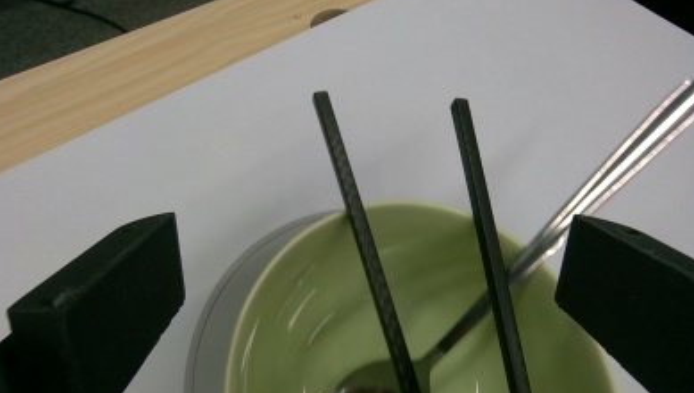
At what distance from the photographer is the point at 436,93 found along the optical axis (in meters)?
0.274

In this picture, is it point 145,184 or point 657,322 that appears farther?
point 145,184

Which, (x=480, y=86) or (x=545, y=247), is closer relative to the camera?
(x=545, y=247)

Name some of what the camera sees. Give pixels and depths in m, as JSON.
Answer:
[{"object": "metal spoon", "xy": [530, 254], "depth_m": 0.140}]

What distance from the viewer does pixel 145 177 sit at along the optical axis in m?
0.215

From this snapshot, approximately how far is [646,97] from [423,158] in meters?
0.196

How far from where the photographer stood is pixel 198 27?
12.03 inches

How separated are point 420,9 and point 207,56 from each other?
173 mm

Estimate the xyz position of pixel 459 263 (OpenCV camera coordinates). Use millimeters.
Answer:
(48, 29, 166)

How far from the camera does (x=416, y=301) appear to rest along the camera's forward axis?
181mm

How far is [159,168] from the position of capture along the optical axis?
21.9cm

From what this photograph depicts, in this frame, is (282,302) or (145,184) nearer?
(282,302)

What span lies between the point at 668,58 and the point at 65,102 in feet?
1.531

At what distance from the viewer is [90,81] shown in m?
0.269

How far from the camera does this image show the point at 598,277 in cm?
8.2

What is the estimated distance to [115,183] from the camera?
211 millimetres

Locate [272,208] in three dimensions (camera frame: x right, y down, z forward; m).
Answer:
(-0.042, 0.007, 0.216)

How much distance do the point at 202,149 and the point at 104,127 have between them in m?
0.061
